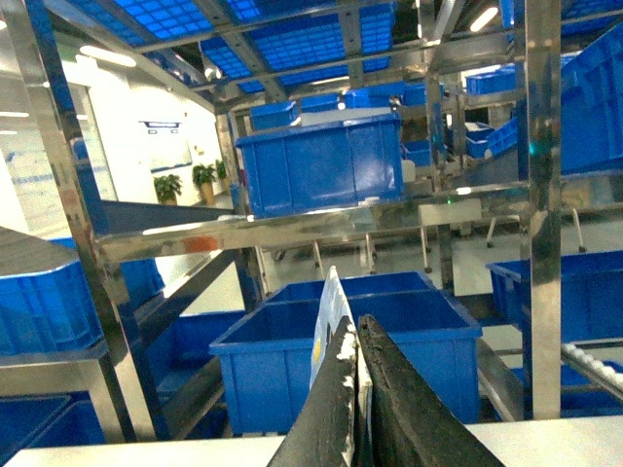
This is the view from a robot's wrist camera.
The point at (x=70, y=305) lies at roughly 0.71 m from the camera.
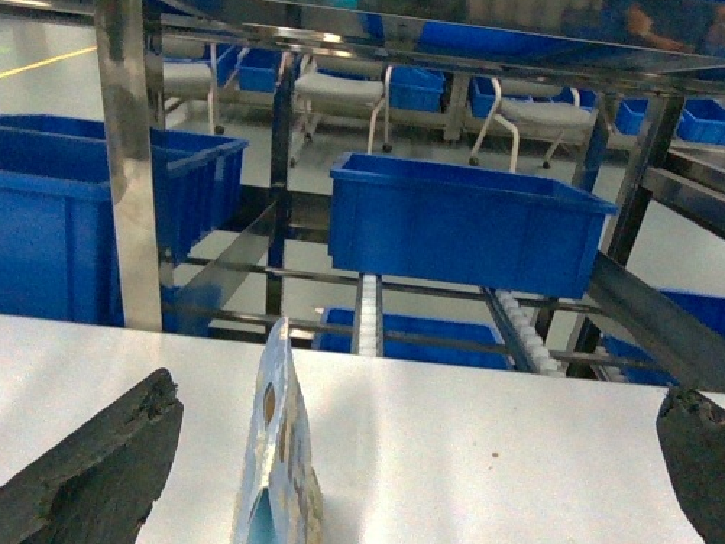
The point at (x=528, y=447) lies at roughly 0.49 m from the camera.
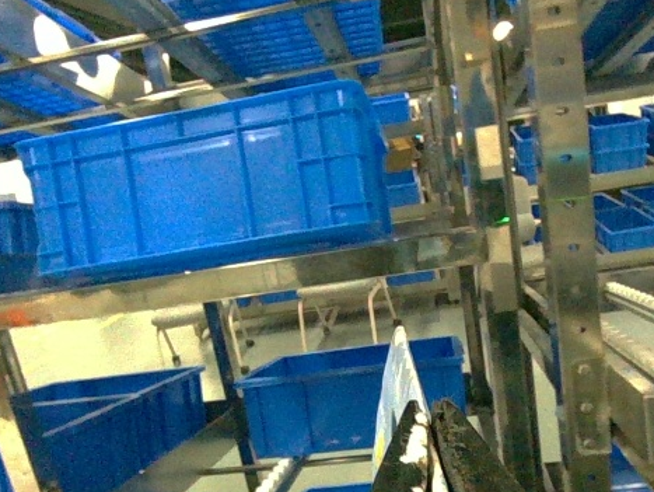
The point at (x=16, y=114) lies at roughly 1.19 m from the camera.
